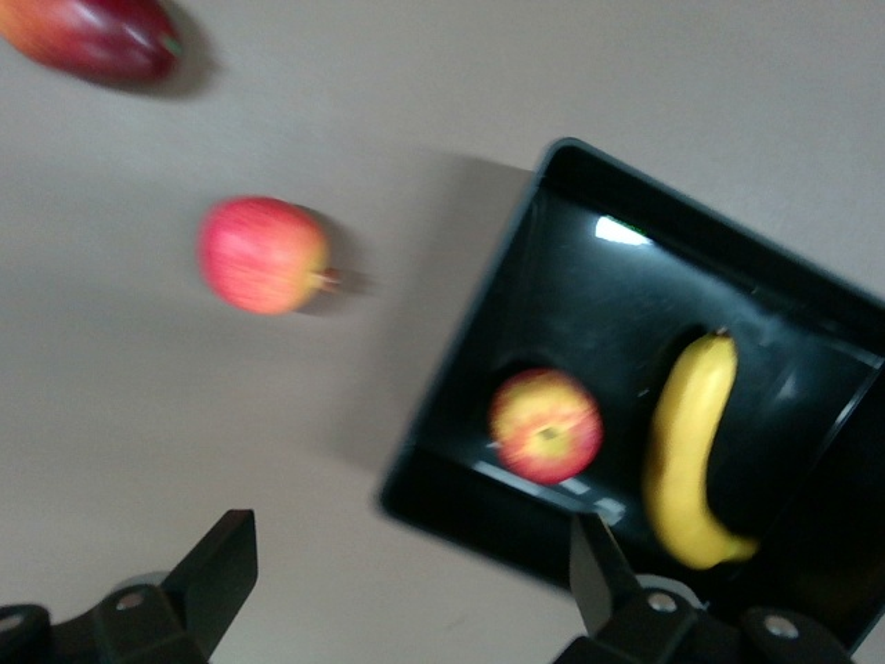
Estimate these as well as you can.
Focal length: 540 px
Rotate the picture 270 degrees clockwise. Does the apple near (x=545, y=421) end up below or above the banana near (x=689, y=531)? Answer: Below
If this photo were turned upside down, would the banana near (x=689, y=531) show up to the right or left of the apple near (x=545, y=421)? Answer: Left
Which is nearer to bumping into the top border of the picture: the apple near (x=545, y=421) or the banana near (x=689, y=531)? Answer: The apple
